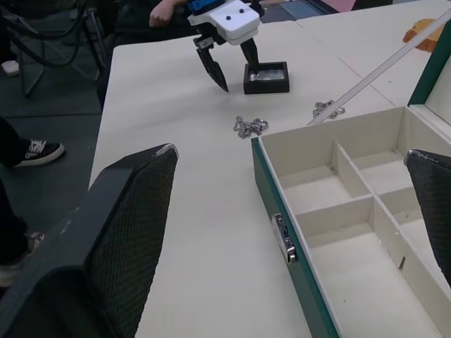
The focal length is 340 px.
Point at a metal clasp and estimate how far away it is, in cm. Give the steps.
Position in the image: (278, 224)
Edges: (273, 214), (293, 261)
Apparent span = √((293 - 273)² + (261 - 214)²) = 51 px
True span ≈ 3.8 cm
Distance = focal length · true span / apparent span = 340 · 3.8 / 51 = 25.3 cm
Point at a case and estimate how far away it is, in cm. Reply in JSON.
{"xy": [335, 185], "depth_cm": 34.8}
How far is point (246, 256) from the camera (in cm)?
29.0
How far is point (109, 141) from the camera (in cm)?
43.4
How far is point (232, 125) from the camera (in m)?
0.451
